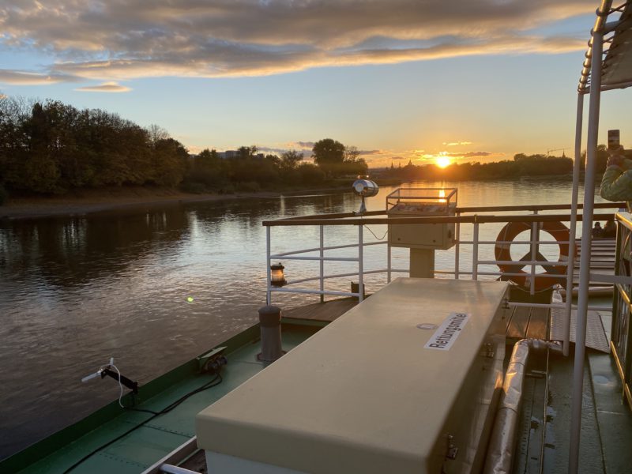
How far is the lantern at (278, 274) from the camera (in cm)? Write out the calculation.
Endpoints: (276, 262), (279, 287)
True span ≈ 34.2 cm
Span in the image = sqrt((279 - 276)^2 + (287 - 262)^2) = 25 px
Focal length ≈ 500 px
Depth = focal length * true span / span in the image = 500 * 34.2 / 25 = 684.0 cm
